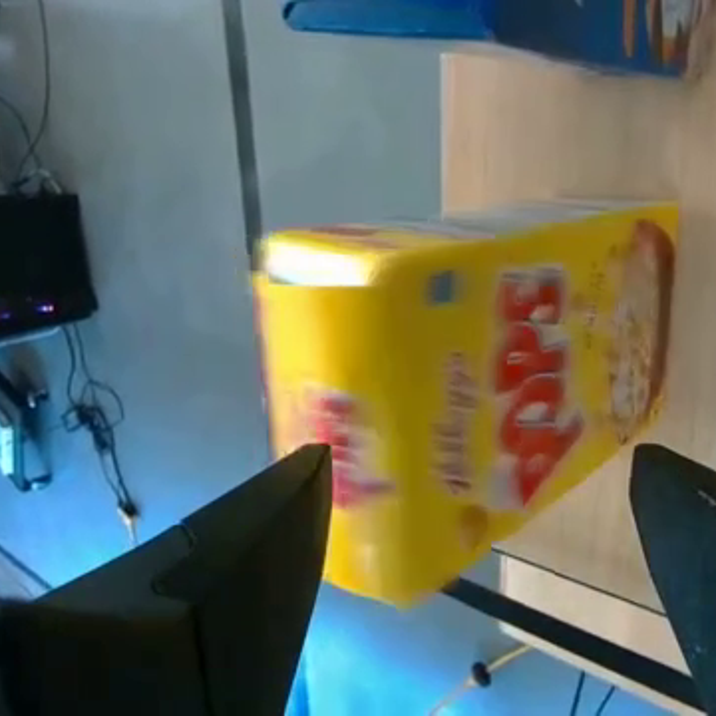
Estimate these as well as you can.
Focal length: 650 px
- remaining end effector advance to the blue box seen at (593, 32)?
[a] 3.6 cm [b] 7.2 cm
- [a]
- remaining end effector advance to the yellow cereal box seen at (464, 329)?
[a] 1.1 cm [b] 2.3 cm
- [b]
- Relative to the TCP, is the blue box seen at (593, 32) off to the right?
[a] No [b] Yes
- [b]
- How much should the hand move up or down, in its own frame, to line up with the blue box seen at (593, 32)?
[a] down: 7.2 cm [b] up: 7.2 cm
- [b]
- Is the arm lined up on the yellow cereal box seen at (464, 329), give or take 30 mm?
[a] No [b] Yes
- [b]
